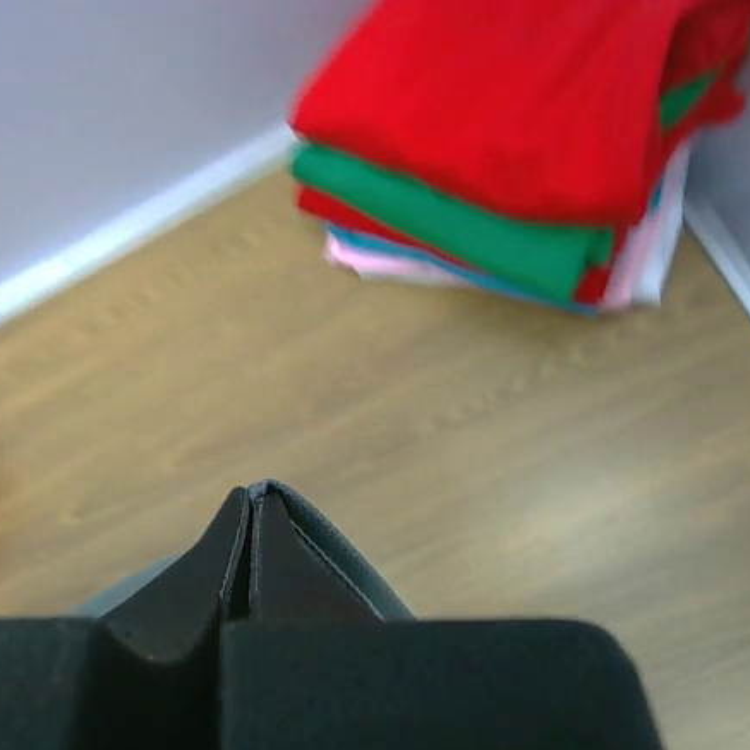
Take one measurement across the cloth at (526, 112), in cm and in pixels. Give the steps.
Real span ≈ 29.2 cm
Edge pixels: (294, 112), (737, 112)
Span in the image = 737 - 294 = 443 px
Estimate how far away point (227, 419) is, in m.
0.582
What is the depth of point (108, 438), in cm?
62.1
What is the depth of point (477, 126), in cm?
40.6
